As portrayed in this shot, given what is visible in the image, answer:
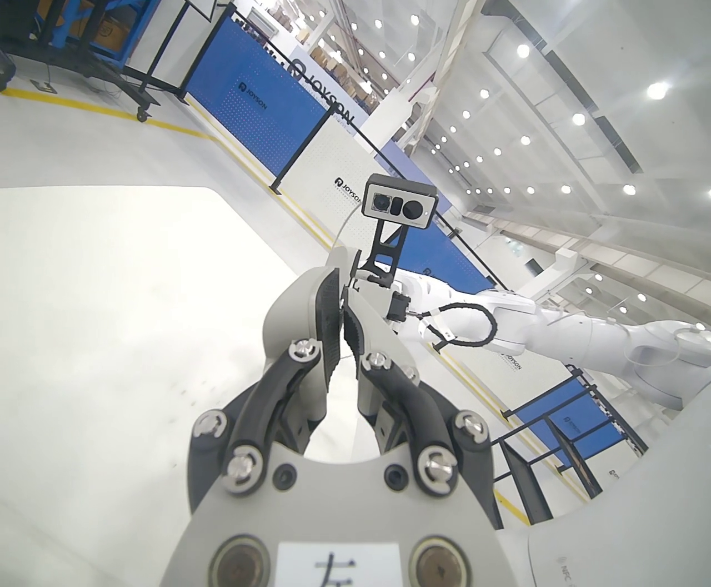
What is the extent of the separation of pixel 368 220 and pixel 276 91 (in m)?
1.59

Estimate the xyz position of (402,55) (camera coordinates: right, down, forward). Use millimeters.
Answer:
(1217, -5121, 5477)

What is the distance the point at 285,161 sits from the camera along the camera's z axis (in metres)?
2.85

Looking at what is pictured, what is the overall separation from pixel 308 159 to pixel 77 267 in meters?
2.90

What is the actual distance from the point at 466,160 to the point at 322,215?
4.79m

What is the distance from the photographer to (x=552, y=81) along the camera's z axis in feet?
11.77

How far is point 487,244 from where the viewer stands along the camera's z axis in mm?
5851

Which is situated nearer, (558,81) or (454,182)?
(558,81)

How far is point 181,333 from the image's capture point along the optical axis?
13.63 inches

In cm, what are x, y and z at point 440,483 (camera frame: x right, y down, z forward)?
(2.2, 4.4, 6.1)

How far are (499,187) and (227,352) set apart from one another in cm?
729.8

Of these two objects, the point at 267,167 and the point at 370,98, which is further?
the point at 370,98

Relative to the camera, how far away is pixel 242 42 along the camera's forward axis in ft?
7.89

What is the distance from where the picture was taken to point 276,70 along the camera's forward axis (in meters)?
2.49

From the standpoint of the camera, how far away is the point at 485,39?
12.848 ft

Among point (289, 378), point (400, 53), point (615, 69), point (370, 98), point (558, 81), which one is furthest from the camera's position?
point (370, 98)

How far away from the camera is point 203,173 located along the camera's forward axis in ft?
6.56

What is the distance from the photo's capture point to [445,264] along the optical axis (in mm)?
3053

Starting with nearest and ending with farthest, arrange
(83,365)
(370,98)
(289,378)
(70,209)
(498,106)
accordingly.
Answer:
(289,378)
(83,365)
(70,209)
(498,106)
(370,98)

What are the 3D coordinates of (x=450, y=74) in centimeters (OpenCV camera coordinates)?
(203.7, -428.4, 496.8)

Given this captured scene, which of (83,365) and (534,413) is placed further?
(534,413)

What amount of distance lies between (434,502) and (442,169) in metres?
7.23

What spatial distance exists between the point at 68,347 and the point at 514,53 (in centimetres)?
579.1
